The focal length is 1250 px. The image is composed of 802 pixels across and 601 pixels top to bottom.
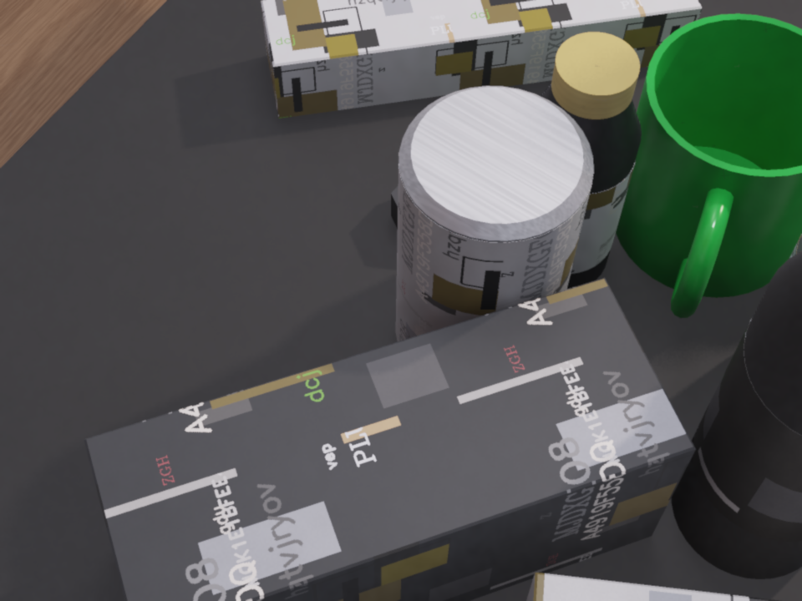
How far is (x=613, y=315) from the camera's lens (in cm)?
43.5

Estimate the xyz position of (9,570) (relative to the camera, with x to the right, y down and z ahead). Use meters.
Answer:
(-0.147, 0.101, 0.468)

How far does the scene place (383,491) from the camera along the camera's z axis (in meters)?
0.400

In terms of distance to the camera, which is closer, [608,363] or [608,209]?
[608,363]

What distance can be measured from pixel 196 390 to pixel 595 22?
0.801 feet

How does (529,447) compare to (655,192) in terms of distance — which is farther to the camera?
(655,192)

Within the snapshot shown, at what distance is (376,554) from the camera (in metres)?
0.389

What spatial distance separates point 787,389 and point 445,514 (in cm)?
11.2

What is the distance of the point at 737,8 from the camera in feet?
2.046

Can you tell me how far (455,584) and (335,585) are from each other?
2.39 inches

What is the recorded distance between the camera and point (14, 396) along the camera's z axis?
19.91 inches

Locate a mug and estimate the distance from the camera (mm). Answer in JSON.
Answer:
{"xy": [730, 120], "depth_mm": 554}

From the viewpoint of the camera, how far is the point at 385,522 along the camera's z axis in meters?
0.394

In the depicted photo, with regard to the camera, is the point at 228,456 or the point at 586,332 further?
the point at 586,332

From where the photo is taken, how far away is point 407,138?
1.395 feet

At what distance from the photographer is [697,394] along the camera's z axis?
0.510m

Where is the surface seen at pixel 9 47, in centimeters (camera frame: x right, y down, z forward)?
(-47.7, -30.9, 152.1)

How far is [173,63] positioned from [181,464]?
261 mm
